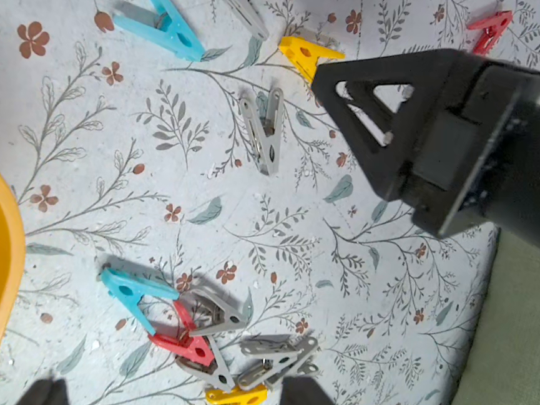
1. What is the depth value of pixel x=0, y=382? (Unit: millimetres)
223 millimetres
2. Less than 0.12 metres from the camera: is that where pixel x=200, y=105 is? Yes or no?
no
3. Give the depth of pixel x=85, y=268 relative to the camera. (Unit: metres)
0.240 metres
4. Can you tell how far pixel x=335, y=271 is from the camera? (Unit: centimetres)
39.8 centimetres
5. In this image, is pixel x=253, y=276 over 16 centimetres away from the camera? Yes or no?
yes
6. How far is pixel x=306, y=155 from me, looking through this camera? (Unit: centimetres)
33.7 centimetres
